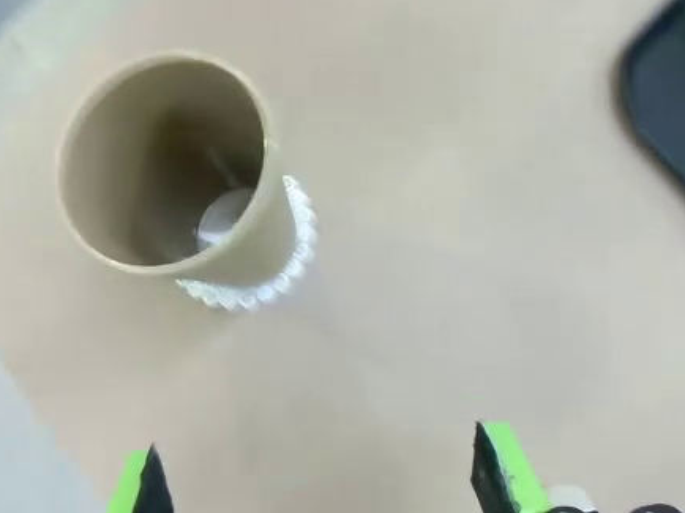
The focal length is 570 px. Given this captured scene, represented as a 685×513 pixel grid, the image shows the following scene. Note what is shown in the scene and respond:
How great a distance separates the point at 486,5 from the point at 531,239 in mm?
172

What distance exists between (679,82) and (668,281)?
15.0 cm

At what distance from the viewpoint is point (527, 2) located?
0.38 meters

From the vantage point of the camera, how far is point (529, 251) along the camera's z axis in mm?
348

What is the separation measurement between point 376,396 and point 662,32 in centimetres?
34.1

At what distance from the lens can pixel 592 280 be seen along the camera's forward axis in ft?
1.13

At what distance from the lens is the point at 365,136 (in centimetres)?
36.2

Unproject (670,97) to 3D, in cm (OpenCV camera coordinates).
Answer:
(24.0, -11.6, 36.1)

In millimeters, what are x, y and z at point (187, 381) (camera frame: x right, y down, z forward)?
(-96, 77, 340)

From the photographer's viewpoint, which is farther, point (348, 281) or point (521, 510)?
point (348, 281)

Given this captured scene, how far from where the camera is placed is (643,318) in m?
0.34

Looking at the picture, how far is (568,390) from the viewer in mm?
334

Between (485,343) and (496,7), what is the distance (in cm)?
23.6

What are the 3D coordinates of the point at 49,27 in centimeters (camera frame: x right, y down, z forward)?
(-85.7, -67.7, 144.2)

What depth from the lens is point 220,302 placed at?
34.4 cm

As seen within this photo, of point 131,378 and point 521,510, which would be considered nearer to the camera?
point 521,510

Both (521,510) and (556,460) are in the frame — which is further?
(556,460)

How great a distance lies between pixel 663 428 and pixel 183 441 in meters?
0.31

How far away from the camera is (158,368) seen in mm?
342

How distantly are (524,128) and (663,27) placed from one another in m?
0.15

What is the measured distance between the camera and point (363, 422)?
0.34 meters
